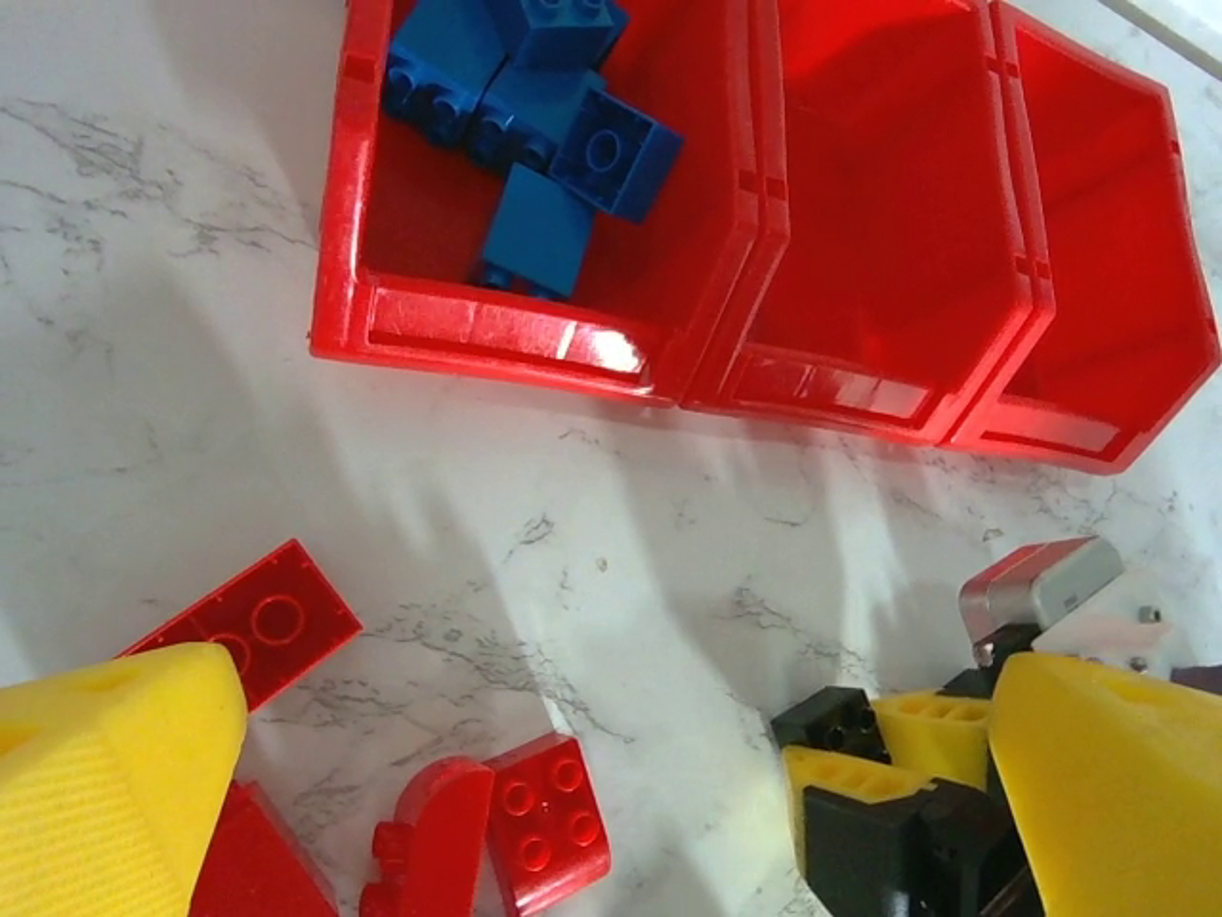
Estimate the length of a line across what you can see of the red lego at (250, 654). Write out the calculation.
Actual size ≈ 3.1 cm
Endpoints: (211, 595), (276, 692)
Size in the image = sqrt((276 - 211)^2 + (692 - 595)^2) = 117 px
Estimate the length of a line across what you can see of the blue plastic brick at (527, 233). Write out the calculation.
Actual size ≈ 3.1 cm
Endpoints: (494, 222), (584, 254)
Size in the image = sqrt((584 - 494)^2 + (254 - 222)^2) = 96 px
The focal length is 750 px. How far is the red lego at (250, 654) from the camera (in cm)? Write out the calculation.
Distance = focal length * actual size / size in the image = 750 * 3.1 / 117 = 19.9 cm
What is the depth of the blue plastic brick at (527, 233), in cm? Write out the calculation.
Distance = focal length * actual size / size in the image = 750 * 3.1 / 96 = 24.2 cm
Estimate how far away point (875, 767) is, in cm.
23.3
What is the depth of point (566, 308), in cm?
22.8
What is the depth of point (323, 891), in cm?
18.4
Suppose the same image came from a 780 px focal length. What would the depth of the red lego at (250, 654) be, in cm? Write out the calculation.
Distance = focal length * actual size / size in the image = 780 * 3.1 / 117 = 20.7 cm
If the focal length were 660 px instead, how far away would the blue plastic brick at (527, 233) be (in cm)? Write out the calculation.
Distance = focal length * actual size / size in the image = 660 * 3.1 / 96 = 21.3 cm
